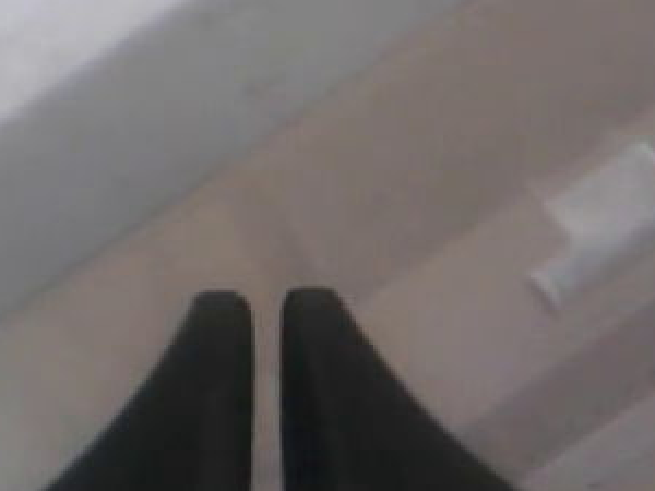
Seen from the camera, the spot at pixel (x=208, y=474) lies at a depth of 8.0 centimetres.
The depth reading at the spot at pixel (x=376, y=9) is 10.9 centimetres.
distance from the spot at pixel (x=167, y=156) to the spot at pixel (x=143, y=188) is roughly 0.4 centimetres
